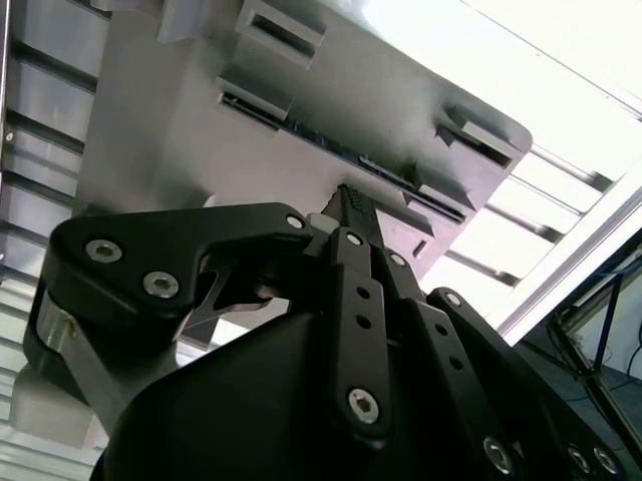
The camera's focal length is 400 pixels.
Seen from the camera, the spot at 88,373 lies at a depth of 73 millimetres.
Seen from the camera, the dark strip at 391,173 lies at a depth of 207 millimetres.
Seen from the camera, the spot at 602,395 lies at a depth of 997 millimetres.
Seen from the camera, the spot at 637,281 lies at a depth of 1112 millimetres.
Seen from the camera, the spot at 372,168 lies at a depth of 198 millimetres.
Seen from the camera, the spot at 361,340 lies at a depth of 80 millimetres.
